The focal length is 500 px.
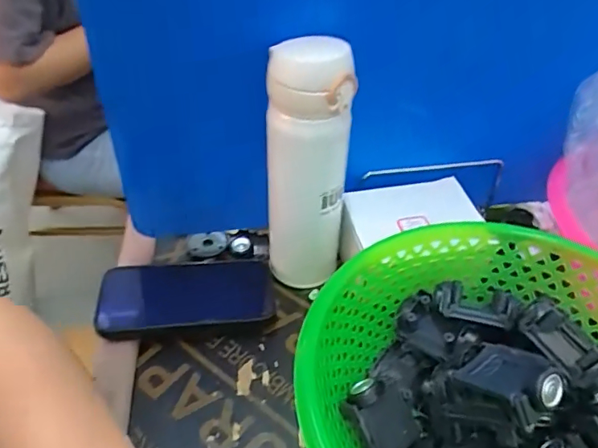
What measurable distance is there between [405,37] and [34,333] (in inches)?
13.37

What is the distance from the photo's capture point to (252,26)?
0.296 meters

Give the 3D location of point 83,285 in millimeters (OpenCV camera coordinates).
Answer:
(-528, 151, 1217)

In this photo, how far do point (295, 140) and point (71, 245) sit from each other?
933 mm

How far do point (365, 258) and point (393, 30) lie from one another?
0.178 m

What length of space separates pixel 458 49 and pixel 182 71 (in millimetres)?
259

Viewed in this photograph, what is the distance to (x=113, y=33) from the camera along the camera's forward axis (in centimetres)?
25.5

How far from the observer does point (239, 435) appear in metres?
0.359

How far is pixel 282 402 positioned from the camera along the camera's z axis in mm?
380

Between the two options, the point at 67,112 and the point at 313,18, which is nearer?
the point at 313,18

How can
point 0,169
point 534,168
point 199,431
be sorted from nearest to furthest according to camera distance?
point 199,431 → point 534,168 → point 0,169

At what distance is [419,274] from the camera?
39.2 centimetres

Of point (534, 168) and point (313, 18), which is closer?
point (313, 18)

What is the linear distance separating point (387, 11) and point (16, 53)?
63.1cm

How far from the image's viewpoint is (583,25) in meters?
0.458

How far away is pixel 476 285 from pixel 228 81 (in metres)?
0.250

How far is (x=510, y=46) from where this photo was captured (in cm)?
46.1

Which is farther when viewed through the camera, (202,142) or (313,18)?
(202,142)

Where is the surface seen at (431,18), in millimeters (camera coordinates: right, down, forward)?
(104, -161, 389)

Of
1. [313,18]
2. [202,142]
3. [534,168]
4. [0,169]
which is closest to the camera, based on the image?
[313,18]

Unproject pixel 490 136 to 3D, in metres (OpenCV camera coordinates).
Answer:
(0.212, -0.097, 0.547)

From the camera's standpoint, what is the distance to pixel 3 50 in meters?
0.769

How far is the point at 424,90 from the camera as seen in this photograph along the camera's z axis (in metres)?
0.474
